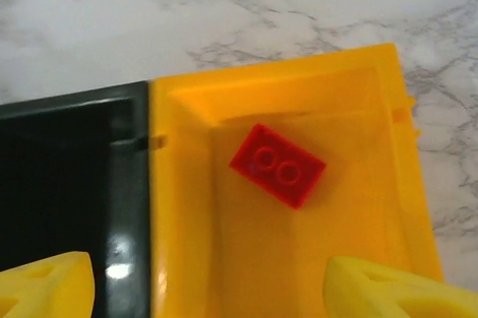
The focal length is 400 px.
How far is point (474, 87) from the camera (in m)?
0.236
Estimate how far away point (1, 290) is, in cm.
7.1
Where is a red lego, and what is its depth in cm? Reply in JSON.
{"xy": [273, 163], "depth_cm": 23.7}
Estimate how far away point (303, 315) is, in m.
0.231
